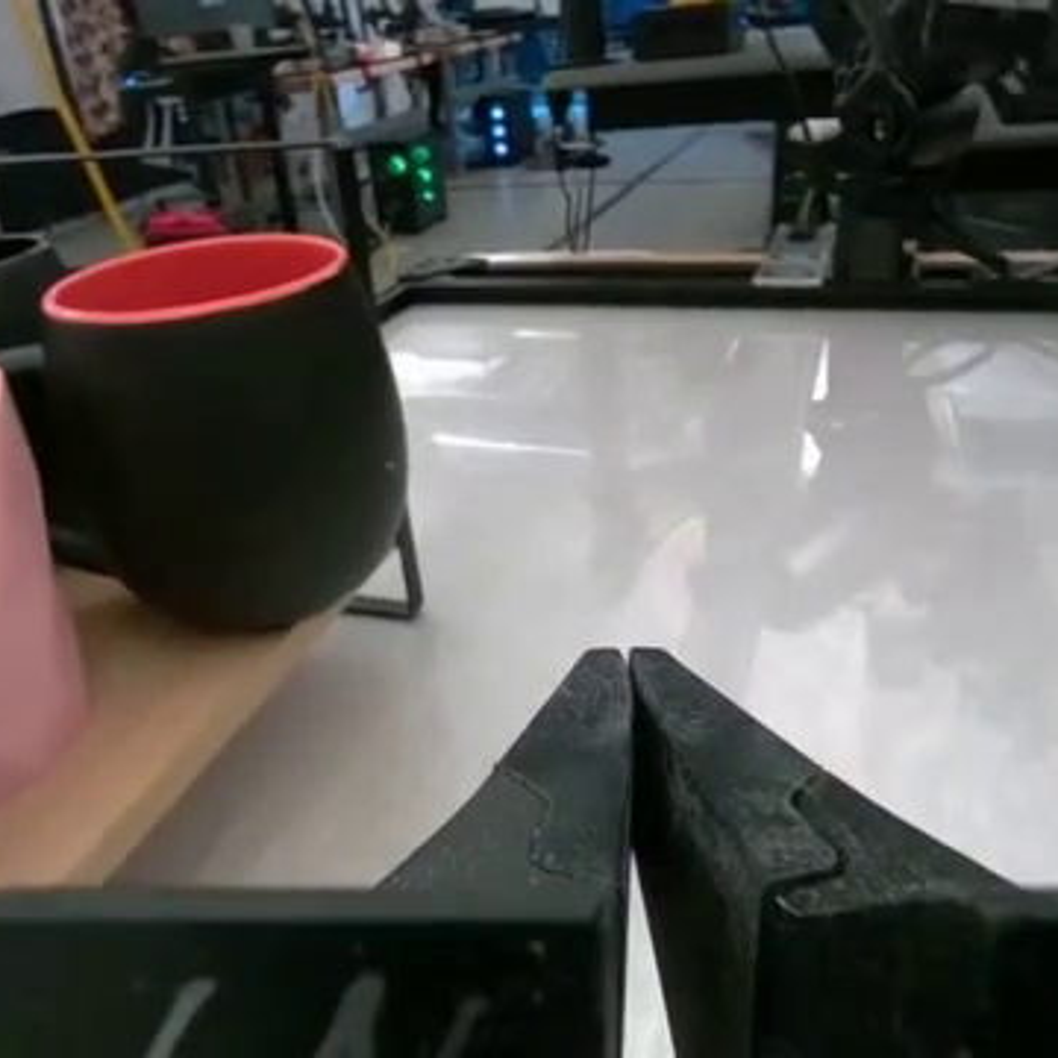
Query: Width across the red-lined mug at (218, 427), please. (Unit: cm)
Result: It's about 9.7 centimetres across.
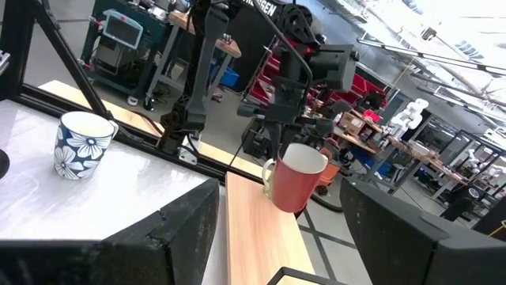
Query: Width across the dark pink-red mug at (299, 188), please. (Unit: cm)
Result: It's about 9.0 centimetres across.
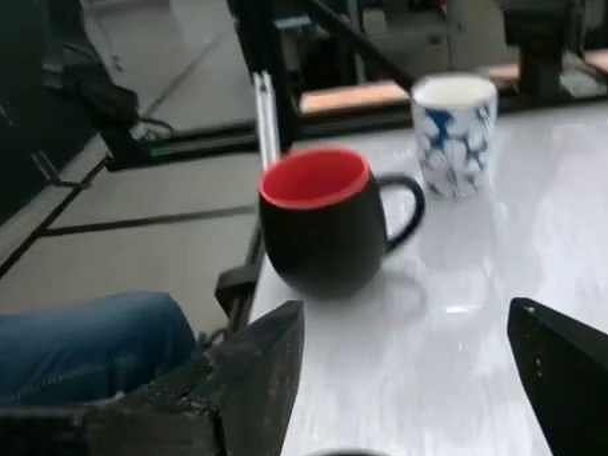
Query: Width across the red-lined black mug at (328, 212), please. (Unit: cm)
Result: It's about 11.4 centimetres across.
